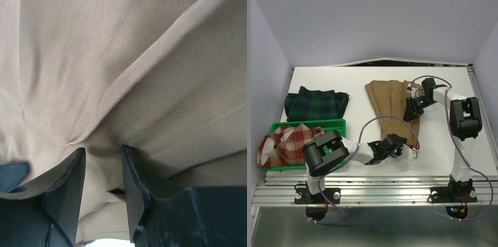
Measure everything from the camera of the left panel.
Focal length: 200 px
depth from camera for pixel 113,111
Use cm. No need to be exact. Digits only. 13
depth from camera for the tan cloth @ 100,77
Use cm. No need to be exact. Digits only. 13
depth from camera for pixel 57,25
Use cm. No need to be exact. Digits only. 13
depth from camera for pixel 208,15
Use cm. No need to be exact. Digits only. 8
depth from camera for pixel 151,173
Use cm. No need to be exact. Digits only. 9
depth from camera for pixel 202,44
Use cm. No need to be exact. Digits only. 9
